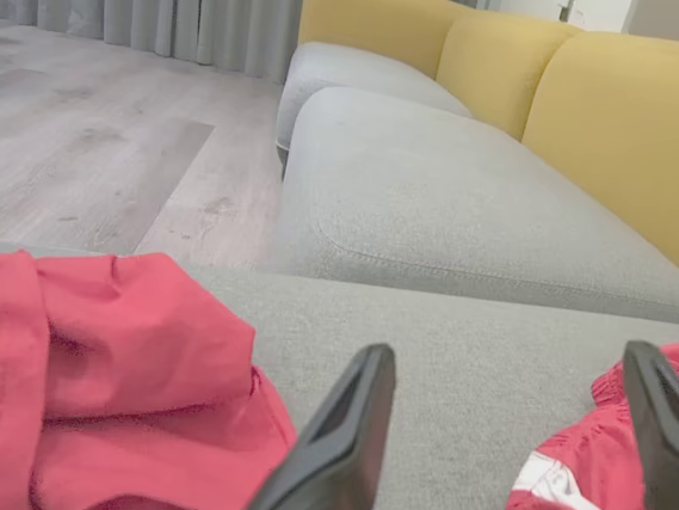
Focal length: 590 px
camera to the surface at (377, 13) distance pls The surface at (377, 13) sits about 107.1in away.
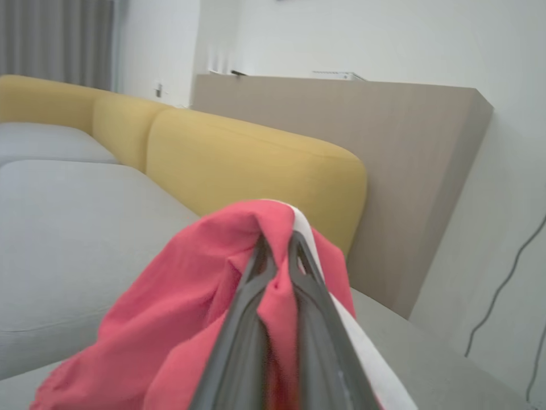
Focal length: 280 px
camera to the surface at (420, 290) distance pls The surface at (420, 290) sits about 39.0in away.
